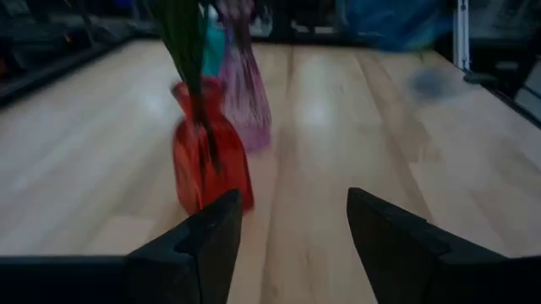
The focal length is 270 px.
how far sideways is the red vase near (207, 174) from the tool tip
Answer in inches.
2.3 inches to the left
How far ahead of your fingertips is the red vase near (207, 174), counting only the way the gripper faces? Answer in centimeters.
8.6 centimeters
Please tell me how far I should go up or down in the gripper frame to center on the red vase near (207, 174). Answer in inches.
1.0 inches down
